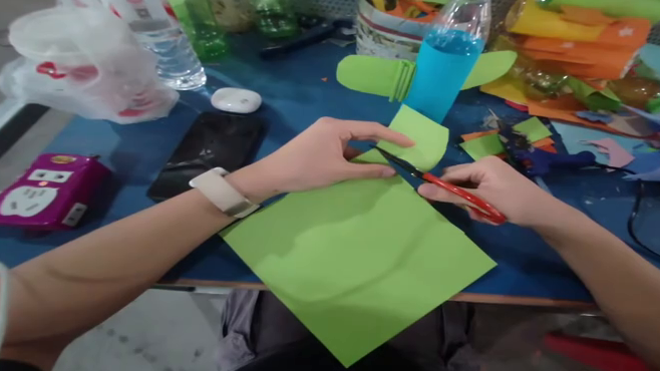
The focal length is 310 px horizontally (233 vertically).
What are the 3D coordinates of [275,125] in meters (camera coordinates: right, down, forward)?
(-0.070, -0.106, 0.433)

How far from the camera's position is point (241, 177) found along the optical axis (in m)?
0.288

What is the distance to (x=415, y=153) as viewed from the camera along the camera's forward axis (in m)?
0.309

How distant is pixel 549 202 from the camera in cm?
25.6

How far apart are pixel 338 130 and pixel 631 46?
46.5cm

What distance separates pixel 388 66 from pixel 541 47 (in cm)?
30.2

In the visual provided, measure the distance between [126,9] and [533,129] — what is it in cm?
51.9

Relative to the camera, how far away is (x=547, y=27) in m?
0.433

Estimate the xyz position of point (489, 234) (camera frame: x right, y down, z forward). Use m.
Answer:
(0.180, 0.074, 0.331)

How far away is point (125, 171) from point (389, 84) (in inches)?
13.05

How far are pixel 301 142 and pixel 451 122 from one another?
0.872ft

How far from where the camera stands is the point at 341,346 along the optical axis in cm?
29.9

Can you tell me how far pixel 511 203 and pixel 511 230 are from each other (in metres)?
0.090

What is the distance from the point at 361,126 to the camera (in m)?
0.291

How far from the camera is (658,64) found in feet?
1.427

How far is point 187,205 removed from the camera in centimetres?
27.8

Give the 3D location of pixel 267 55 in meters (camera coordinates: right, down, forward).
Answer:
(-0.095, -0.270, 0.509)

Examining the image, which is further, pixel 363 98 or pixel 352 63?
pixel 363 98

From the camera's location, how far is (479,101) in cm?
46.5

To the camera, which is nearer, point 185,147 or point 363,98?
point 363,98
